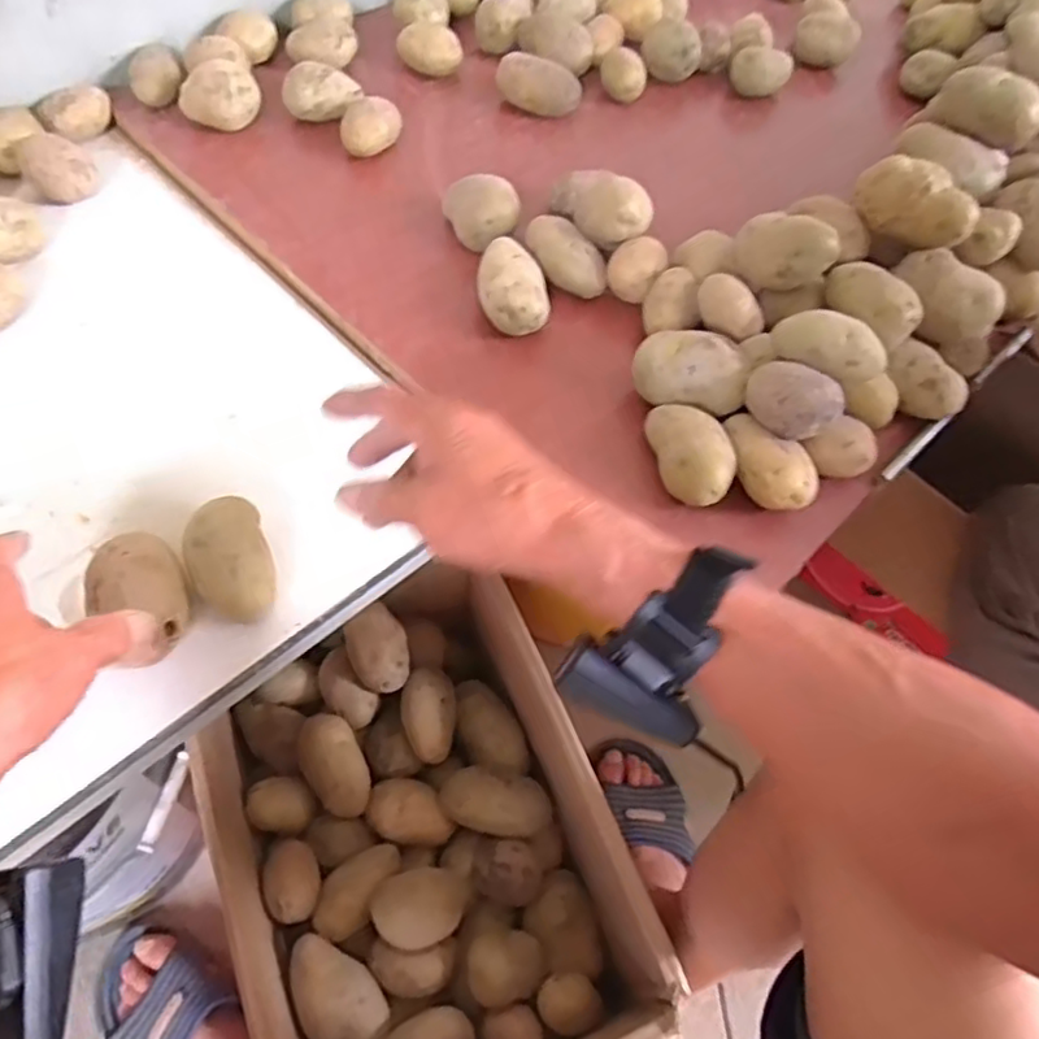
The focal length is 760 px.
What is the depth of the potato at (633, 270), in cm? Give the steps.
Opposite edges: (657, 239), (615, 296)
Real size ~ 5.8 cm
Apparent size = sqrt((657 - 615)**2 + (296 - 239)**2) = 71 px
Depth = focal length * real size / apparent size = 760 * 5.8 / 71 = 62.1 cm
